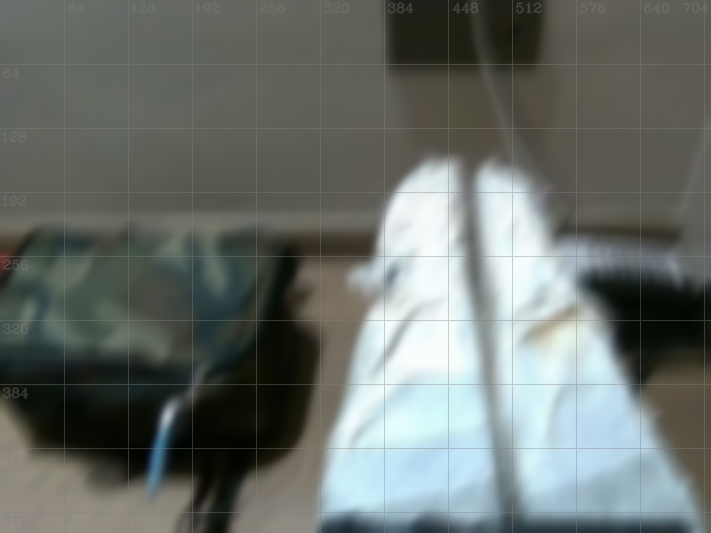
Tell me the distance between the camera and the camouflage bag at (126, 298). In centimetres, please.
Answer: About 77.1 cm.
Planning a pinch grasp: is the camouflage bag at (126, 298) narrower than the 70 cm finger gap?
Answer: Yep.
